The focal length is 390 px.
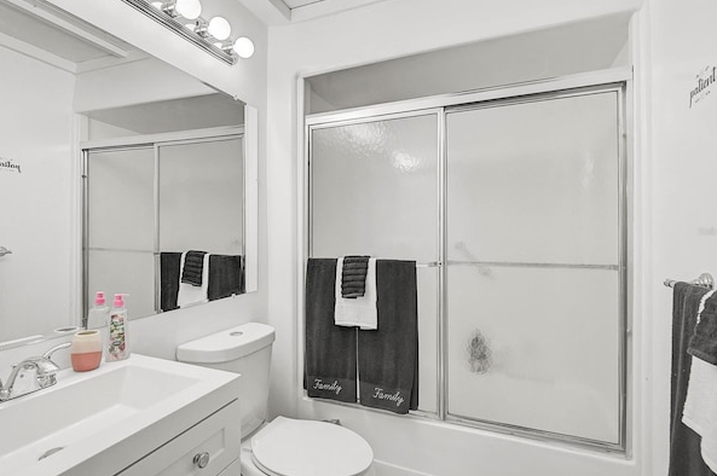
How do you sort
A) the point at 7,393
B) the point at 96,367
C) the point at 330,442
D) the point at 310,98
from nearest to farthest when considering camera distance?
1. the point at 7,393
2. the point at 96,367
3. the point at 330,442
4. the point at 310,98

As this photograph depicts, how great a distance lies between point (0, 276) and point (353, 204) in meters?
1.38

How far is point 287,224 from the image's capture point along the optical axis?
2067 millimetres

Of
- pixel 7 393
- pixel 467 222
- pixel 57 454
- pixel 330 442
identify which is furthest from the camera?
pixel 467 222

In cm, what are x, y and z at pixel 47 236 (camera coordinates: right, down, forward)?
(-92, -1, 114)

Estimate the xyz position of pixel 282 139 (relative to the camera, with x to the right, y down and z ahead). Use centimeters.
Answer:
(-41, -53, 207)

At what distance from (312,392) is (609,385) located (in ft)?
4.39

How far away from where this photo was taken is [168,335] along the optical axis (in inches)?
59.8

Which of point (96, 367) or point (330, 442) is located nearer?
point (96, 367)

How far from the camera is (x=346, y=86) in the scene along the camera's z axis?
7.94ft

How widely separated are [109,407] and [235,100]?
1.37 meters

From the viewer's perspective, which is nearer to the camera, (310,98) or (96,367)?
(96,367)

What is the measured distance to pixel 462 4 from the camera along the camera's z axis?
1704mm

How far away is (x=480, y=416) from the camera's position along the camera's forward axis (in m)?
1.76

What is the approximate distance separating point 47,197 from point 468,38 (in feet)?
5.57

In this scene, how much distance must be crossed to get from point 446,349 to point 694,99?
128 centimetres

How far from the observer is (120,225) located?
1353 millimetres

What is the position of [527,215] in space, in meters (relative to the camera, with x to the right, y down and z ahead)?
(0.73, -0.10, 1.68)

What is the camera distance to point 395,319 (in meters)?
1.86

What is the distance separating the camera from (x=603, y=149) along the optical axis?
1.56m

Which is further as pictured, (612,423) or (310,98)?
(310,98)

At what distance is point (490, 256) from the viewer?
174 centimetres

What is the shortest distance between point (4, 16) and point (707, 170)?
1.88 metres
